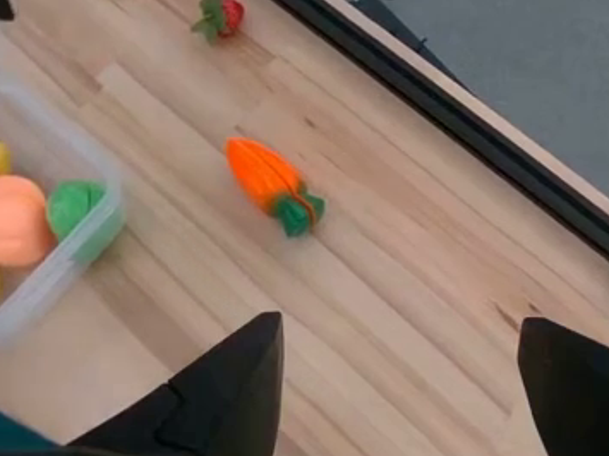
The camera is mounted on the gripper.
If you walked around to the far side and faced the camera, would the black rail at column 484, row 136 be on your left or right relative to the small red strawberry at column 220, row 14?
left
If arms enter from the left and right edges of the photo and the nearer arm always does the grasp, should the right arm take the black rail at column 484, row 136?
yes
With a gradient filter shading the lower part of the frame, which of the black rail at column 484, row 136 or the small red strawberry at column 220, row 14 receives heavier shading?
the black rail
